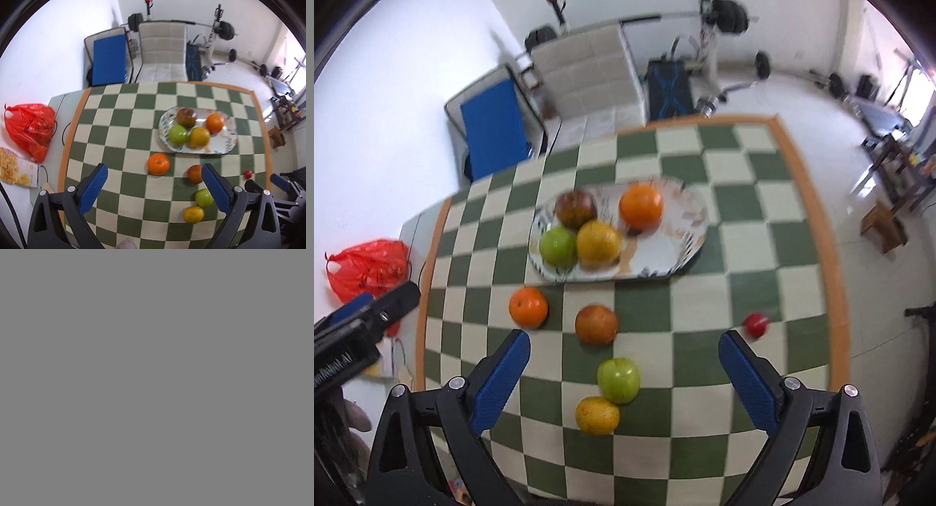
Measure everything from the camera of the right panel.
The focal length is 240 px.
Depth ordering question: the checked cloth seen at x=645, y=296 in front of the yellow citrus seen at x=597, y=414 relative to the camera? Write 1 for yes and 0 for no. -> 0
How far is the spot at pixel x=755, y=86 from me, looking through this camera? I need it in meters. Digits only. -> 1.374
Check if the spot at pixel x=585, y=386 is closer to camera than the green apple seen at x=618, y=380. Write 1 for yes and 0 for no. -> 0
Camera distance of the spot at pixel x=636, y=155? I need it in meters. Digits only. -> 0.418
In three-dimensional space, how far apart are the oval plate seen at x=675, y=249 and the green apple seen at x=618, y=380? I need it in meters. Digits only. -> 0.191
I want to know how far the oval plate seen at x=675, y=249 is from the camera. I need it in meters. Digits only. -> 0.334
How far is the reddish apple seen at x=596, y=324 located from the checked cloth seen at x=645, y=296? I need it in meters. Digits only. -> 0.085
How far from the camera would you say the reddish apple seen at x=596, y=324 is? I need it in meters. Digits only. -> 0.285
